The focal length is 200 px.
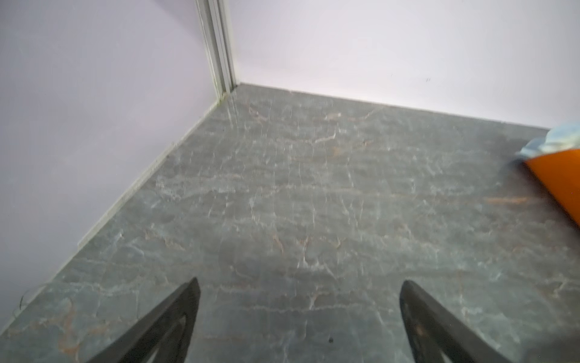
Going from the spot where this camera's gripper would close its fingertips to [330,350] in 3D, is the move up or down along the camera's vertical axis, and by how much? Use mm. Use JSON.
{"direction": "down", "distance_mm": 66}

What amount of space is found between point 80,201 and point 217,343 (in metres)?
0.20

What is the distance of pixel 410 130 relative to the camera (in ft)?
1.10

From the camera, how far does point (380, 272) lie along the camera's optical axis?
0.19m

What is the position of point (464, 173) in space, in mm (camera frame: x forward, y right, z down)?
(272, 228, -6)

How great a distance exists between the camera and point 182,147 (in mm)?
296

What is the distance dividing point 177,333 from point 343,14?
17.13 inches

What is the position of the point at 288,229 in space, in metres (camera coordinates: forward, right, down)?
(0.212, -0.005, 0.049)

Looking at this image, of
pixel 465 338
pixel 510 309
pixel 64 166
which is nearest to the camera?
pixel 465 338

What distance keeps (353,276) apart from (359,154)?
0.537ft

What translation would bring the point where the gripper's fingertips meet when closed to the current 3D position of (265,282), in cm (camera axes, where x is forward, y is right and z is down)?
(8.3, -2.4, 3.4)

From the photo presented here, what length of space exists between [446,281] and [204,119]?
0.37 m

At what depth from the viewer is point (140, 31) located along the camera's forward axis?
0.26m

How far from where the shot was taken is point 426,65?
362 mm

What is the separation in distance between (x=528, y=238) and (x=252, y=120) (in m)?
0.37

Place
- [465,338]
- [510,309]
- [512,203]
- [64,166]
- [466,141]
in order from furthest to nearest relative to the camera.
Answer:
[466,141] → [512,203] → [64,166] → [510,309] → [465,338]

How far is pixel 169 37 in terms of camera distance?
0.991 ft

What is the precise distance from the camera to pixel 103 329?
0.15 meters

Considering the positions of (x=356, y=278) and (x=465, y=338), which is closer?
(x=465, y=338)

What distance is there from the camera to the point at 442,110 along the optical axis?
392 millimetres

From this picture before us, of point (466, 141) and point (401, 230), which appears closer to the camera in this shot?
point (401, 230)

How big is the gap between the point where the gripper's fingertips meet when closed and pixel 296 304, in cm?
8.7

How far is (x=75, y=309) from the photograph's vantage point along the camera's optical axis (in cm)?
16.1

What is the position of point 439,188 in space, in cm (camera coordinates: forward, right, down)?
(25.5, 18.1, 1.1)

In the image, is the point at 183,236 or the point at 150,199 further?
the point at 150,199

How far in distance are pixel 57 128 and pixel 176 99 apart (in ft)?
0.50

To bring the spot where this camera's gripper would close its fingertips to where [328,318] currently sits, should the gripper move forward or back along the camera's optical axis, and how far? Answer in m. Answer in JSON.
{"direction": "forward", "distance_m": 0.067}
